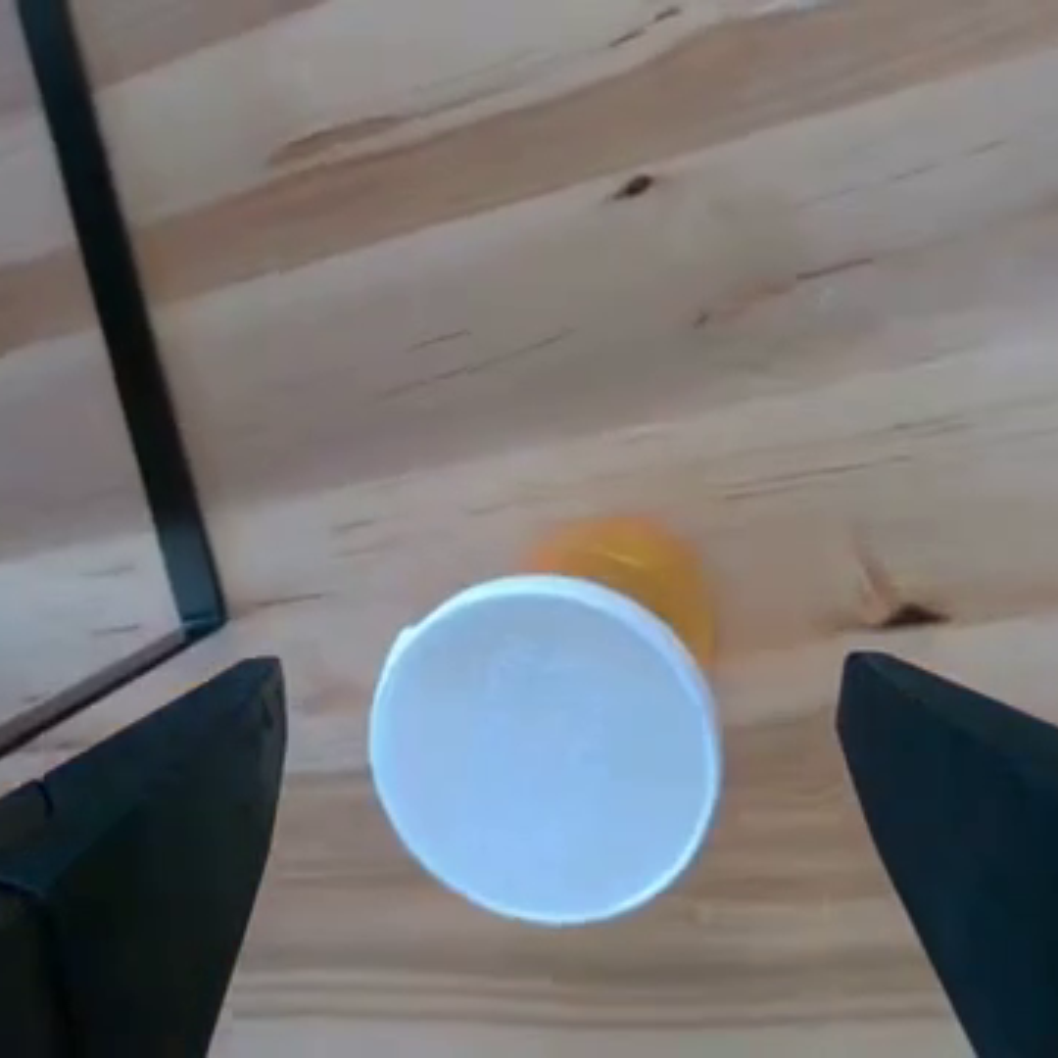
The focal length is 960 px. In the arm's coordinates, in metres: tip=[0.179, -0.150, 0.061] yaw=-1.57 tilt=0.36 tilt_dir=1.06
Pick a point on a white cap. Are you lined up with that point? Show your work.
White cap: at (542, 718)
Where the gripper would land: (595, 672)
Gap right in the picture ≈ -0.006 m
Gap up in the picture ≈ -0.007 m
Picture right, in the arm's axes = (cos(yaw), sin(yaw)) = (cos(-1.57), sin(-1.57)) = (0.001, -1.000)
Picture up, in the arm's axes = (-sin(yaw), cos(yaw)) = (1.000, 0.001)
Move = gap right × picture right + gap up × picture up = -0.006 × (0.001, -1.000) + (-0.007) × (1.000, 0.001) = (-0.007, 0.006) m
New position = tip + move = (0.179, -0.150) + (-0.007, 0.006) = (0.172, -0.144) m
Distance to move = √((-0.007)² + 0.006²) = 0.009 m
Lined up (within 0.02 m)? 0.009 < 0.02, so yes
